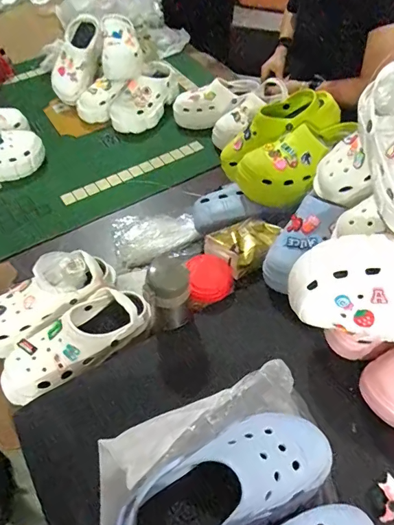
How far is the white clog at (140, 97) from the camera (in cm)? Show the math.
Opposite edges: (173, 70), (116, 132)
Real size ~ 24.7 cm
Size in pixels = sqrt((173 - 116)**2 + (132 - 70)**2) = 84 px
Focal length ~ 410 px
Depth = focal length * real size / size in pixels = 410 * 24.7 / 84 = 120.6 cm
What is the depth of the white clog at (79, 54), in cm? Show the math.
Opposite edges: (93, 16), (63, 103)
Real size ~ 27.4 cm
Size in pixels = sqrt((93 - 63)**2 + (103 - 16)**2) = 92 px
Depth = focal length * real size / size in pixels = 410 * 27.4 / 92 = 122.1 cm
